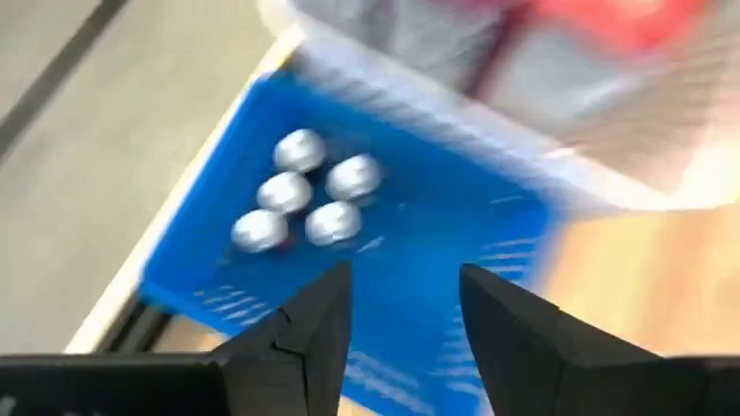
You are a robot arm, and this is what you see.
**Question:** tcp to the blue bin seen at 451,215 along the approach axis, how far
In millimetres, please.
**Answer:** Roughly 101mm.

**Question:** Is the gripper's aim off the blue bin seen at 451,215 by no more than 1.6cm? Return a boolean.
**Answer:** False

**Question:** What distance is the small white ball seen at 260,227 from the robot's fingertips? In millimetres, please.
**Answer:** Roughly 87mm.

